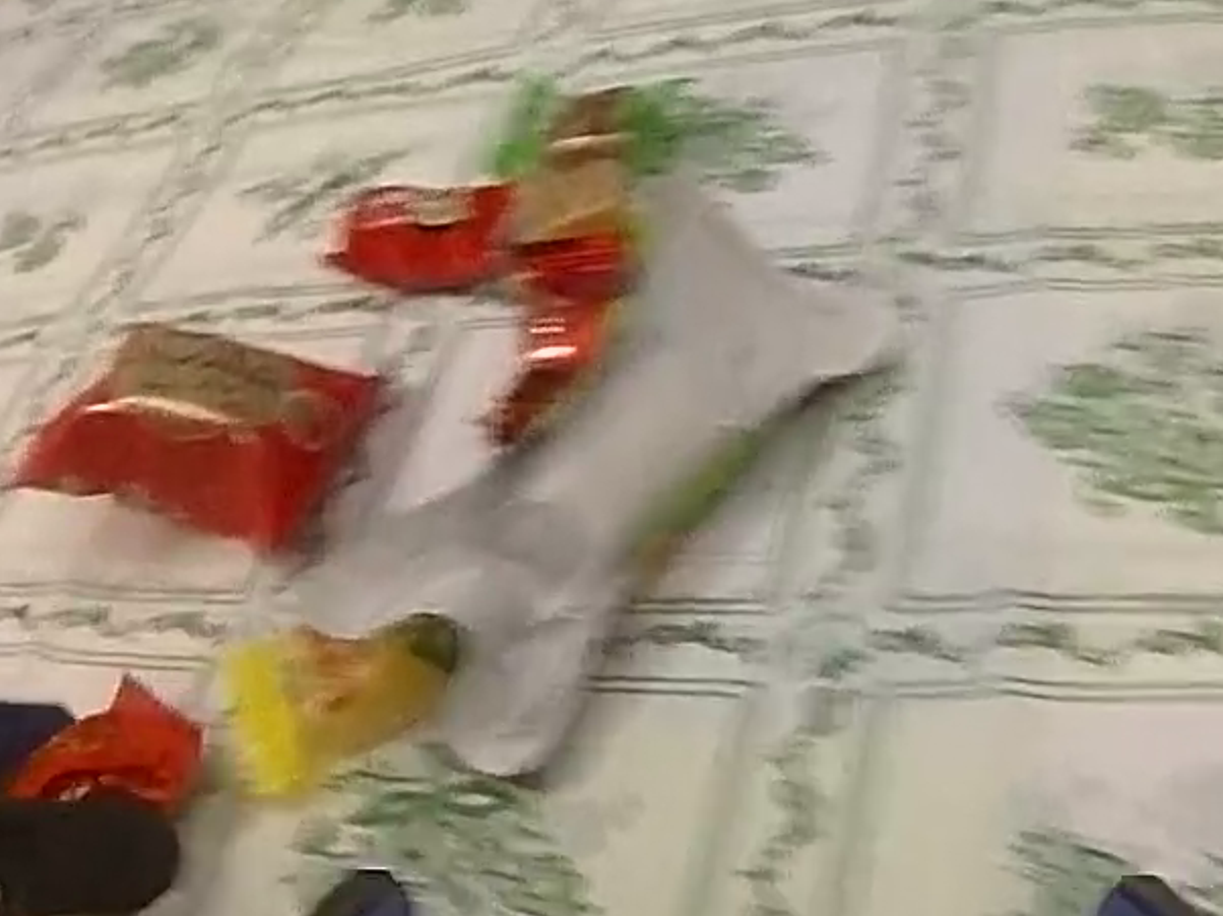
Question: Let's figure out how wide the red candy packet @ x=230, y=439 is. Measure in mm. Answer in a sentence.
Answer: A grasp on the red candy packet @ x=230, y=439 requires a jaw opening of about 34 mm.

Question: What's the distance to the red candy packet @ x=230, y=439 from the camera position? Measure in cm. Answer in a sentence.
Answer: The depth of the red candy packet @ x=230, y=439 is 25.4 cm.

